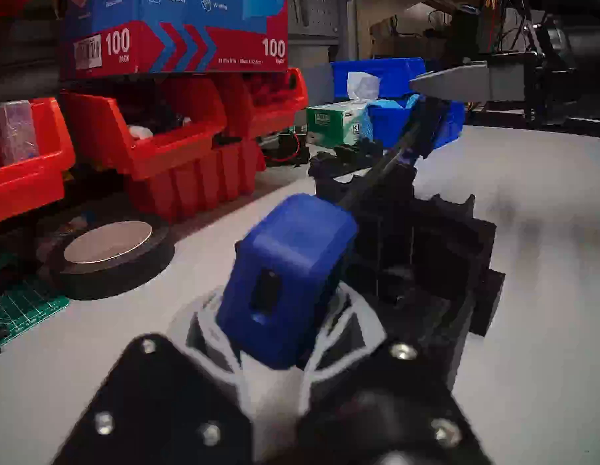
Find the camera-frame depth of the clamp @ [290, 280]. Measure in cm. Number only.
8.2
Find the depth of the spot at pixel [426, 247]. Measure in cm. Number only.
19.5
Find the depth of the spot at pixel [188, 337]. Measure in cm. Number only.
8.4
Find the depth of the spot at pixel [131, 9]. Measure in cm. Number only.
18.4
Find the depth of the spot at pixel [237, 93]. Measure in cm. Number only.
31.5
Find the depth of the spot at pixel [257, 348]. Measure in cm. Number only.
8.9
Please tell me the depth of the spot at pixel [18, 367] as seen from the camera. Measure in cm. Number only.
17.2
